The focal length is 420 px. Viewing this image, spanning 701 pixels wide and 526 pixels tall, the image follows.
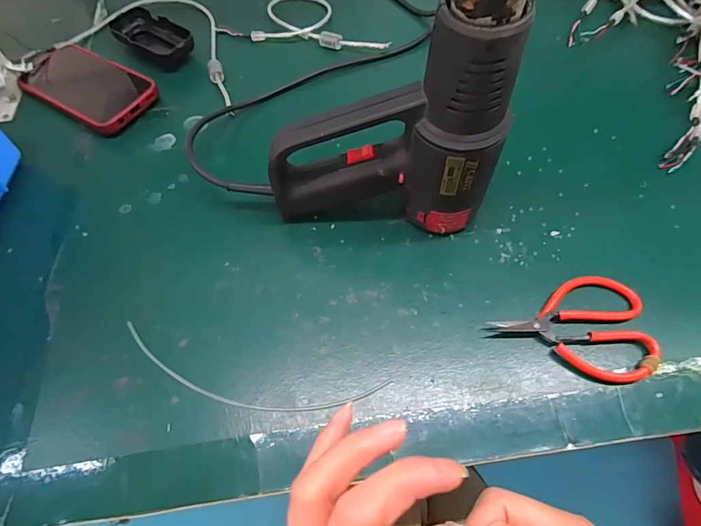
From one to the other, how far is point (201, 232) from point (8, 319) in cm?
17.1

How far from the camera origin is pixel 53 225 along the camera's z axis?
1.285ft

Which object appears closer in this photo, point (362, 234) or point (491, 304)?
point (491, 304)

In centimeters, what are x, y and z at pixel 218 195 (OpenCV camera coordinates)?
(-12.9, -6.5, 40.6)

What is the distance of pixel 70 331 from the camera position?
0.343 m

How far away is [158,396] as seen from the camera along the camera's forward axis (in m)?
0.311

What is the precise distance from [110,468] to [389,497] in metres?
0.236

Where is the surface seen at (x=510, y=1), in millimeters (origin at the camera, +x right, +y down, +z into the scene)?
(81, -133, 215)

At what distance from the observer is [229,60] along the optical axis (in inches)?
19.48

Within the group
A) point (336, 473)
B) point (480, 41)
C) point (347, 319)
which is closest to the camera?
point (336, 473)

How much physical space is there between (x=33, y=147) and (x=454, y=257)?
1.527 feet

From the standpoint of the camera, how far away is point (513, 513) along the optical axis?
0.188m

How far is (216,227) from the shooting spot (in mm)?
389

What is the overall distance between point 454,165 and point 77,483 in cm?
33.9

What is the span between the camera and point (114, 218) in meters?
0.395

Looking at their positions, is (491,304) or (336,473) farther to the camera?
(491,304)

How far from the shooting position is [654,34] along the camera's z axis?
46.9 cm

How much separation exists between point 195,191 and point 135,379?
0.600ft

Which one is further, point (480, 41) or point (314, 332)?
point (314, 332)

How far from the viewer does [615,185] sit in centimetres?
39.0

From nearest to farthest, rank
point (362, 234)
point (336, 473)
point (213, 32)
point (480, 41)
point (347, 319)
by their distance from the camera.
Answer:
point (336, 473) → point (480, 41) → point (347, 319) → point (362, 234) → point (213, 32)

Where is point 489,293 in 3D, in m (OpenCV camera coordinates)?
(0.114, 0.025, 0.345)

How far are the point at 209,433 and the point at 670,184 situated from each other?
0.444 meters
